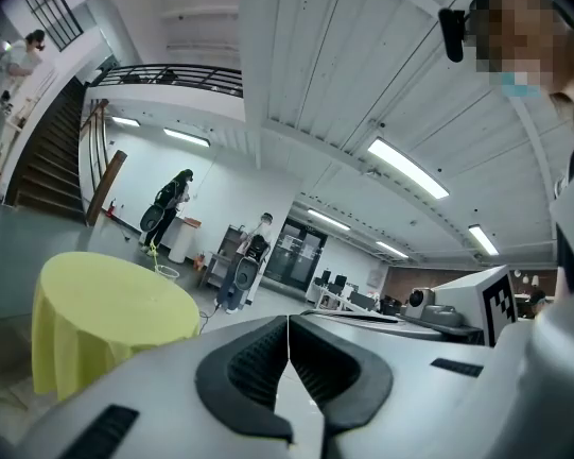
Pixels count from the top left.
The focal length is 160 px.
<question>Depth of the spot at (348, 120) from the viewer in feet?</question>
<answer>Measured from the camera, the spot at (348, 120) is 5.5 ft away.</answer>
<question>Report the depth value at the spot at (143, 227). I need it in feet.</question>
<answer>The spot at (143, 227) lies at roughly 6.4 ft from the camera.</answer>
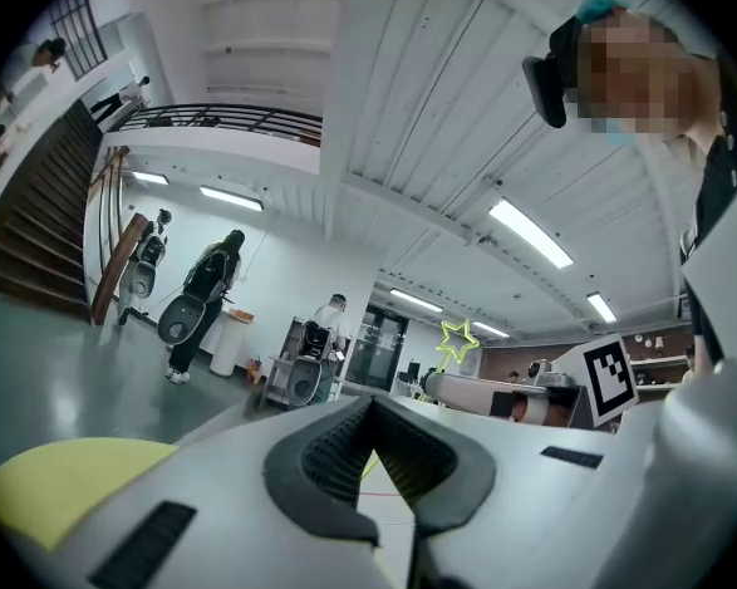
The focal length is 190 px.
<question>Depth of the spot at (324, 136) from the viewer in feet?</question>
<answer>Measured from the camera, the spot at (324, 136) is 4.4 ft away.</answer>
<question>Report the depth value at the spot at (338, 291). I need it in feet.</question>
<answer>The spot at (338, 291) lies at roughly 9.4 ft from the camera.</answer>
